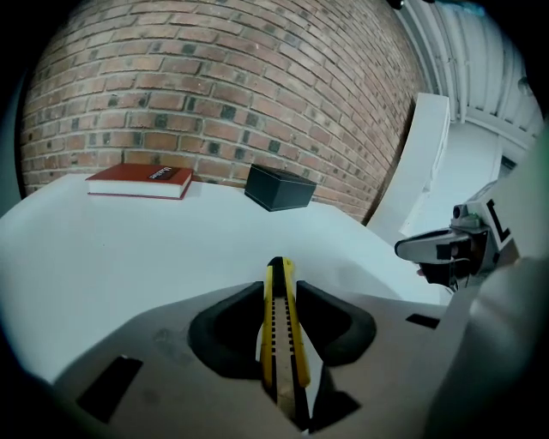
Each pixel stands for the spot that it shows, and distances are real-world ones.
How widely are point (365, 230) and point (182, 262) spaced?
589 millimetres

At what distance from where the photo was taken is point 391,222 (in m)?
0.76

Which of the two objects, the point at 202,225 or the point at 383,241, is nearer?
the point at 202,225

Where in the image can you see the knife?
(277,326)

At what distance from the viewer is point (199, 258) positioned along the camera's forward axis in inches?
5.63

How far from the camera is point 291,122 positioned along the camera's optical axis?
38.7cm

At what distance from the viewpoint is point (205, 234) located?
0.18m

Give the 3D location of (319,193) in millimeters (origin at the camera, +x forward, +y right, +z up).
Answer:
(618, 212, 129)

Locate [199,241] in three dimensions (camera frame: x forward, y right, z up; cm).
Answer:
(16.6, -11.0, -3.2)

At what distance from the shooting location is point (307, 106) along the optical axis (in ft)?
1.23

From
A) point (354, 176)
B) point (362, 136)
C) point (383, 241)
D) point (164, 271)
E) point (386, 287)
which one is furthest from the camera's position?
point (354, 176)

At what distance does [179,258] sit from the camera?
0.13 metres

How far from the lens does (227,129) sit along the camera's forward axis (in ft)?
1.07

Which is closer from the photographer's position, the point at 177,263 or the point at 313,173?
the point at 177,263

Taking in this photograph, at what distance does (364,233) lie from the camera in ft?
1.40

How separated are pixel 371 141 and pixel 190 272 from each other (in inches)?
36.71

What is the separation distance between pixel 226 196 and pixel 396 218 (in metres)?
1.06

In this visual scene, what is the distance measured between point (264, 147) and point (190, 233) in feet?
1.19
